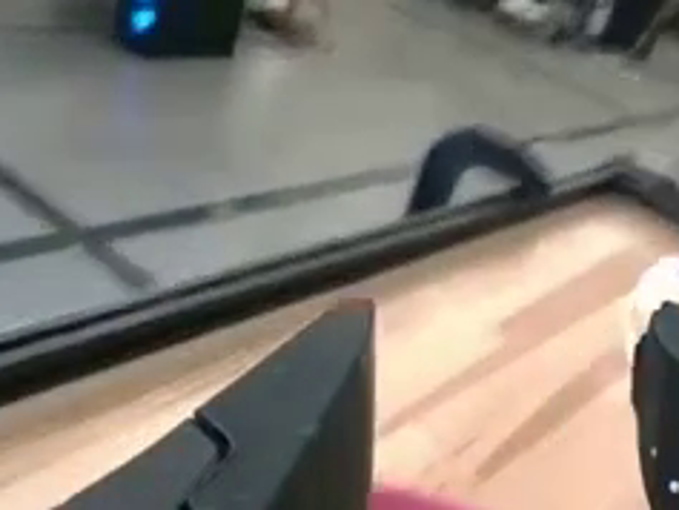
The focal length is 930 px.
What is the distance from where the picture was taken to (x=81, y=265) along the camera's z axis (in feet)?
7.48

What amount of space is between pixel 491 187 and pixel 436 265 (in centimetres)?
14.6

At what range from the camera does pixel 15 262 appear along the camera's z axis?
7.227 ft

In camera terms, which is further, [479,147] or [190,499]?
[479,147]

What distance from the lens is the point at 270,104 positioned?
145.77 inches

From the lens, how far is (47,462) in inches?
13.67

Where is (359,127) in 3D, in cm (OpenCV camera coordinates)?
(8.9, -51.4, 371.2)

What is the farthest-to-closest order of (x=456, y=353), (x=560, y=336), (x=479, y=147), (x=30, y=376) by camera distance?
(x=479, y=147) → (x=560, y=336) → (x=456, y=353) → (x=30, y=376)

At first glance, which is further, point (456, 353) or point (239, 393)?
point (456, 353)

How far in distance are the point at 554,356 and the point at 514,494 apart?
0.13m

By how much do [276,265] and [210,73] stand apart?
3.46 meters

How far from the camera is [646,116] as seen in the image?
4.71m

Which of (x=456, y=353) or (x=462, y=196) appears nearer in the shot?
(x=456, y=353)

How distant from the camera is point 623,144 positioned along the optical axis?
14.528ft

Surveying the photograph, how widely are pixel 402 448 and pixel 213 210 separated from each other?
2349 mm

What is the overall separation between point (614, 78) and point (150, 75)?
110.07 inches

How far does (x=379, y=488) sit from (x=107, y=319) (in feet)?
0.47

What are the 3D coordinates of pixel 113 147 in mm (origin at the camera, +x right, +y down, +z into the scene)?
(-690, -337, 2943)

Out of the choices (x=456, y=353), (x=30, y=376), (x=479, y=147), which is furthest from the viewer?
(x=479, y=147)

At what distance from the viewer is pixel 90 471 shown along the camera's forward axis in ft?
1.14

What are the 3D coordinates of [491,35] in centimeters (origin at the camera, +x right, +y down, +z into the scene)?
(89.0, -127.6, 527.1)

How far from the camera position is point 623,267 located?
0.66 meters

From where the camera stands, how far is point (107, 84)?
3.43 metres
